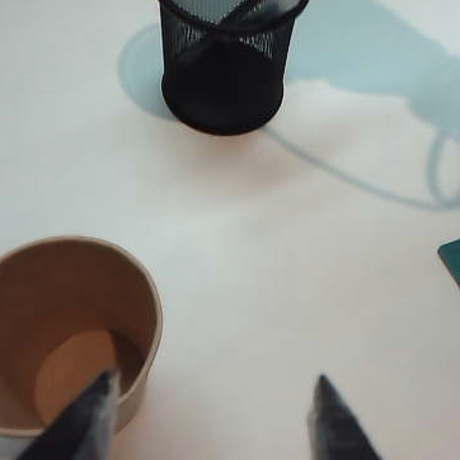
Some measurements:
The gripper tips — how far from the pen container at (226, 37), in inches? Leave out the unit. 9.1
